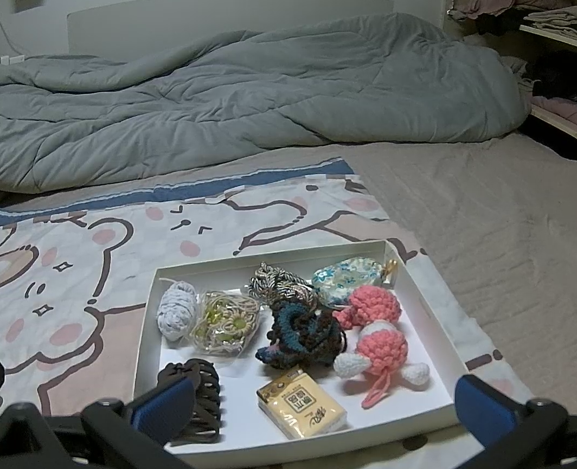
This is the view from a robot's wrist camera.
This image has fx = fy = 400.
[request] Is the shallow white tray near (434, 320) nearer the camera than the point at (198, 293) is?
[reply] Yes.
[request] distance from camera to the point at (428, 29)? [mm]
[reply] 1225 mm.
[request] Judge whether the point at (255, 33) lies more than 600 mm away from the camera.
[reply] Yes.
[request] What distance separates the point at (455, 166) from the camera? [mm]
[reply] 898 mm.
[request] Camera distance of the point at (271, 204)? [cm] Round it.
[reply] 73 cm.
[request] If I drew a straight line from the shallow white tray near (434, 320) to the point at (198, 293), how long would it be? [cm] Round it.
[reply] 30 cm.
